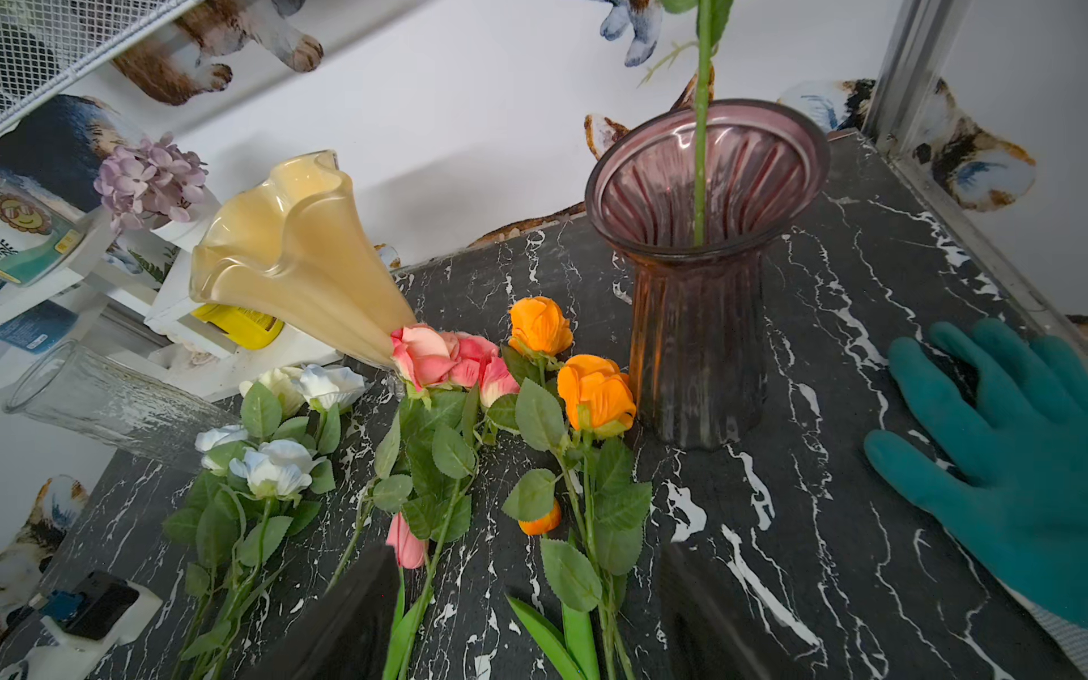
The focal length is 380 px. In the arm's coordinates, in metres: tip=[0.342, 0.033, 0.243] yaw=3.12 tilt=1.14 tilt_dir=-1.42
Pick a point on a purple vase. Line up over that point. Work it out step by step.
Purple vase: pixel (694, 330)
Spot straight below the gripper: (649, 624)
Offset right in the image ≈ 0.062 m
Offset up in the image ≈ 0.116 m
Image right, in the arm's axes = (cos(yaw), sin(yaw)) = (cos(3.12), sin(3.12)) = (-1.000, 0.022)
Image up, in the arm's axes = (-sin(yaw), cos(yaw)) = (-0.022, -1.000)
Move = offset right × image right + offset up × image up = 0.062 × (-1.000, 0.022) + 0.116 × (-0.022, -1.000) = (-0.065, -0.115) m
Target = tip + move = (0.342, 0.033) + (-0.065, -0.115) = (0.277, -0.082) m
Length of the move = √((-0.065)² + (-0.115)²) = 0.132 m
Lined up already (within 0.02 m)? 0.132 ≥ 0.02, so no
